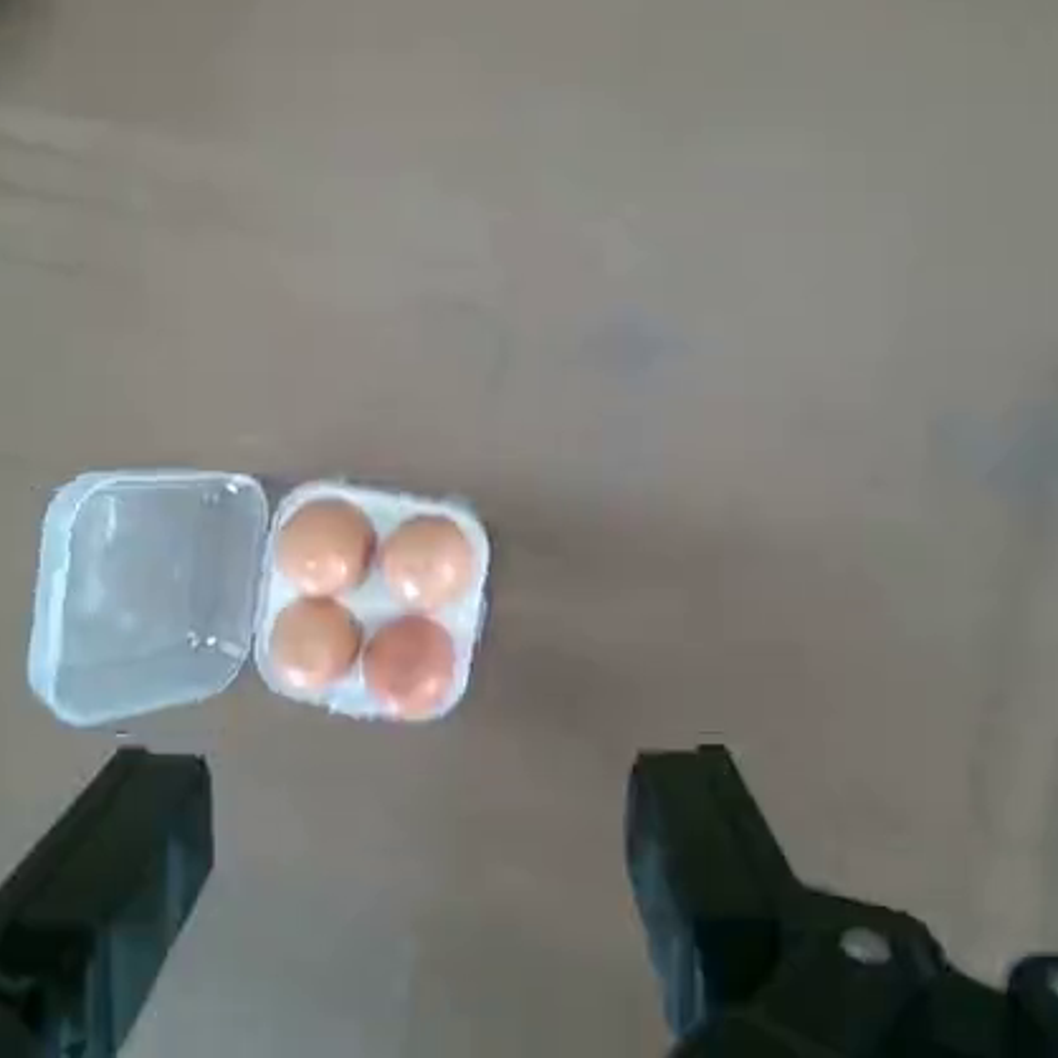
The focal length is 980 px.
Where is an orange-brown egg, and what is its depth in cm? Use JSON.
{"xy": [426, 558], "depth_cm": 43.9}
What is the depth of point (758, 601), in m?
0.474
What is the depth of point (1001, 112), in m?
0.446
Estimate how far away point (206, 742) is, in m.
0.497
